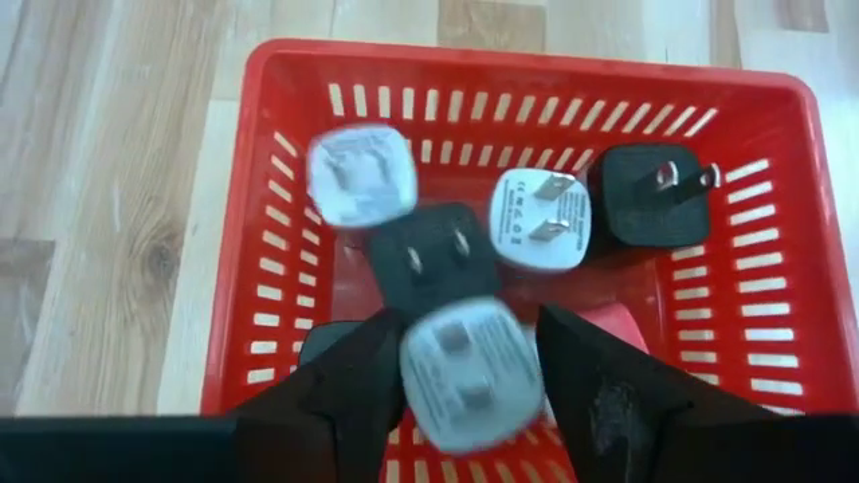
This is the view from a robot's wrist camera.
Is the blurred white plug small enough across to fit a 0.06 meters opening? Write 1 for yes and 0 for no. 1
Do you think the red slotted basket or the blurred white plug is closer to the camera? the blurred white plug
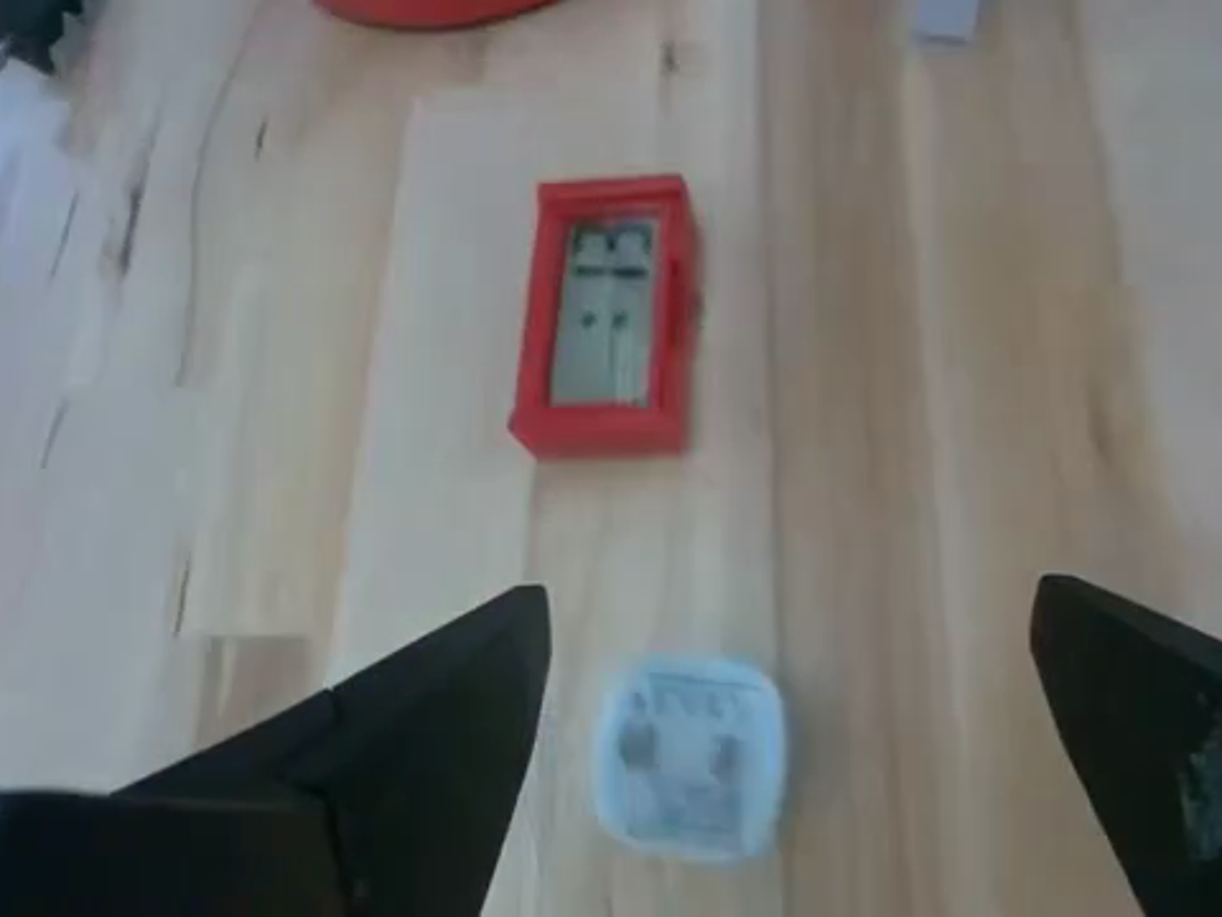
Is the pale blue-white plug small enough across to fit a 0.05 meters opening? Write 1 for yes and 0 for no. 1
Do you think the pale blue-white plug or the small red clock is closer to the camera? the pale blue-white plug
